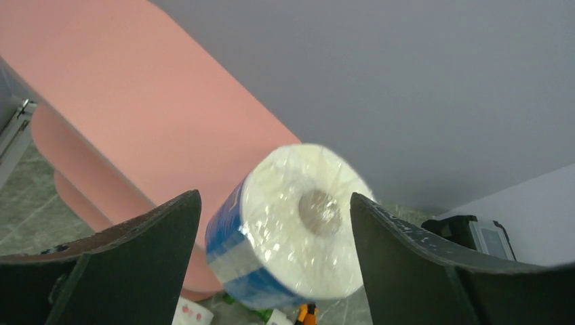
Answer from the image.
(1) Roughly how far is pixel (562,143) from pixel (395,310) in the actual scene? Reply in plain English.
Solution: It's about 82.1 cm.
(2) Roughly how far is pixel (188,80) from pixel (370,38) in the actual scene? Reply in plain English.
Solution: It's about 29.4 cm.
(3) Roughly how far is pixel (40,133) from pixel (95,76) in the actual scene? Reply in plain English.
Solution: It's about 18.3 cm.
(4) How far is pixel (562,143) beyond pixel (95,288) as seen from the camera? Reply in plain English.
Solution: My estimate is 58.5 cm.
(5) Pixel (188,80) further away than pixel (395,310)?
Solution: yes
